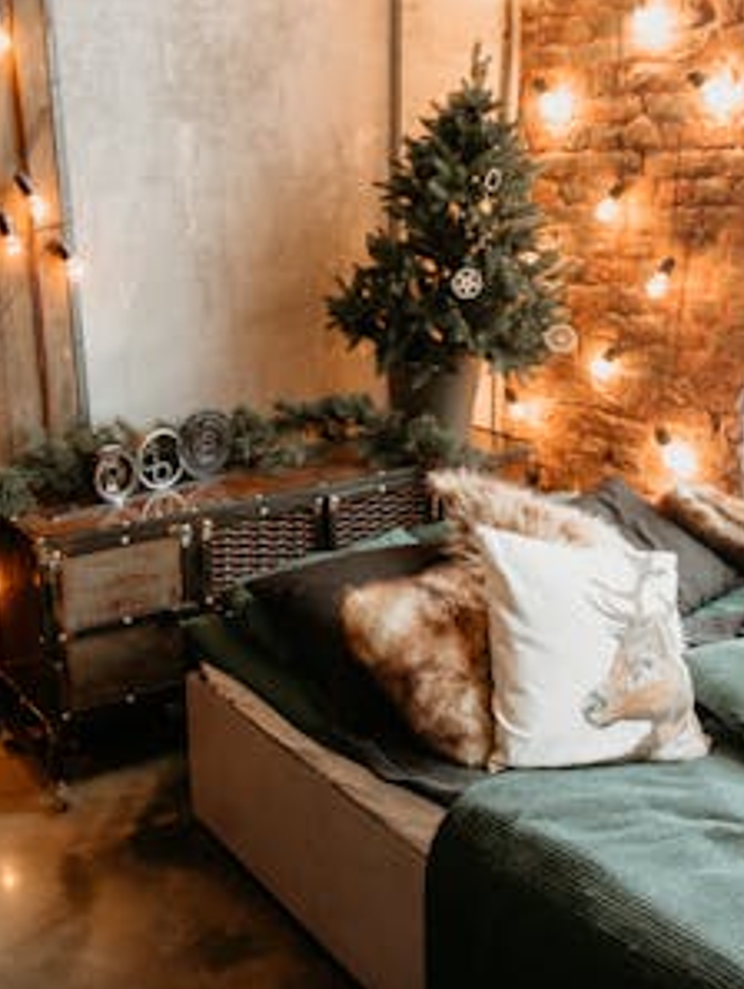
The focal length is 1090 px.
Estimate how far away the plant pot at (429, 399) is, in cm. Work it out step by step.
Edge pixels: (385, 375), (484, 375)
True size ~ 29.4 cm
Size in the image = 484 - 385 = 99 px
Distance from the camera = focal length * true size / size in the image = 1090 * 29.4 / 99 = 323.7 cm
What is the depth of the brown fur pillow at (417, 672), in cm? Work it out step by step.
Edge pixels: (457, 560), (457, 764)
True size ~ 37.8 cm
Size in the image = 764 - 560 = 204 px
Distance from the camera = focal length * true size / size in the image = 1090 * 37.8 / 204 = 202.0 cm
